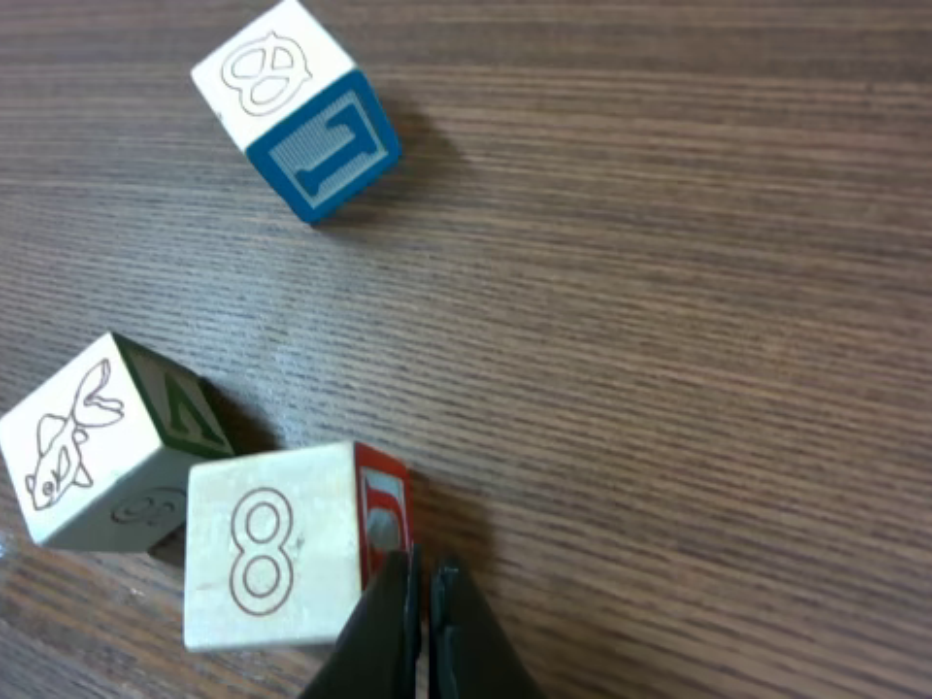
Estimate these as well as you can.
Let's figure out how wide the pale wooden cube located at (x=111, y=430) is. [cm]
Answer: Around 4.2 cm
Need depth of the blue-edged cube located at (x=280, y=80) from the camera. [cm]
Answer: Around 12.9 cm
